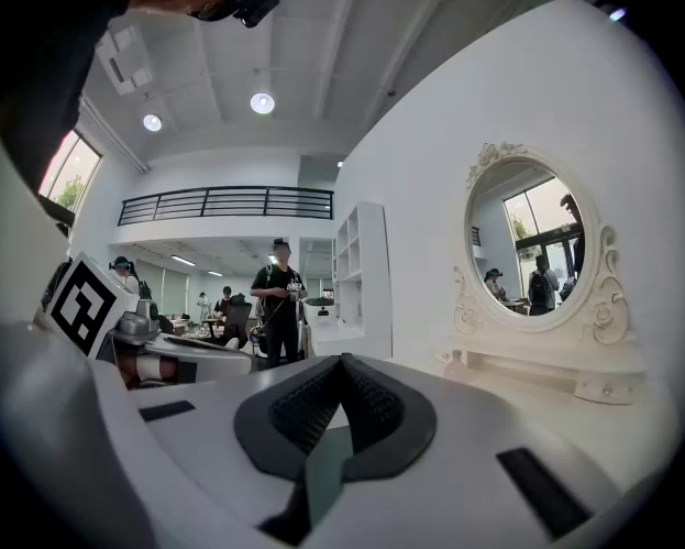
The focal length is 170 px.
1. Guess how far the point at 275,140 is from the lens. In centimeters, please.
343.6
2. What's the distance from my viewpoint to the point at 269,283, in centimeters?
152.0
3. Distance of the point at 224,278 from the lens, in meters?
5.224
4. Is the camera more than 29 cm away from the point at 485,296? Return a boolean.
true
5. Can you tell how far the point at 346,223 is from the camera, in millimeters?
1701
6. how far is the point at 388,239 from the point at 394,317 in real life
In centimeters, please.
62.4
